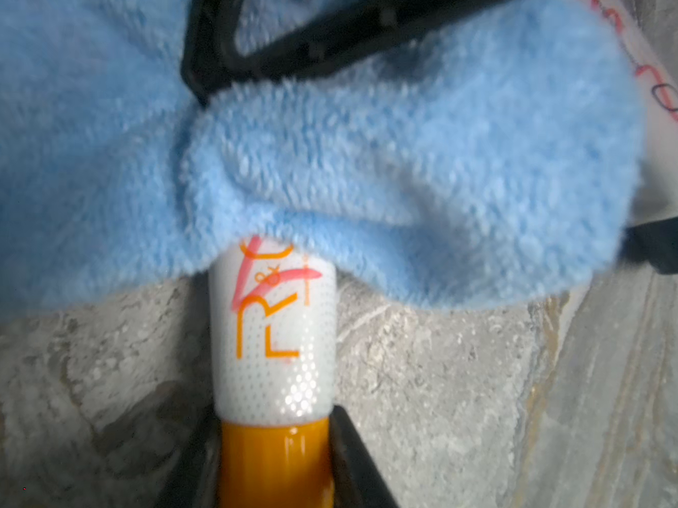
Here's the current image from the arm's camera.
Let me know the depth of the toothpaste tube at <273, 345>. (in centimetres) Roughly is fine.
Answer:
8 cm
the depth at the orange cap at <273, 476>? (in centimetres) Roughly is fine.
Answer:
8 cm
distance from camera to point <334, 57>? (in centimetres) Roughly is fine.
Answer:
6 cm
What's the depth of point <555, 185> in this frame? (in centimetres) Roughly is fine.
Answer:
7 cm
